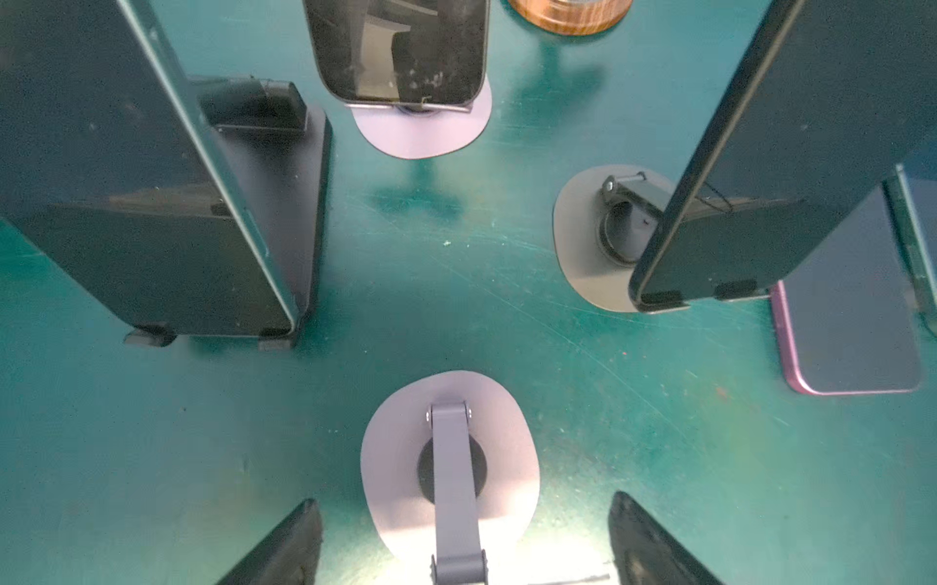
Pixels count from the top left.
> Turn the picture a quarter turn clockwise: would the dark phone @ (760, 177) be above or below the teal phone @ (126, 203)?
below
> If the image were flipped so that up becomes down, which side of the dark phone @ (760, 177) would the teal phone @ (126, 203) be on, left or right?
left
> If you pull the black stand @ (309, 213) toward the centre of the photo, on which side of it are you, right or left?
right
> After a pan to centre the black stand @ (309, 213) that goes twice as far as needed, on which side of centre does the black stand @ (309, 213) end up, left or right?
right
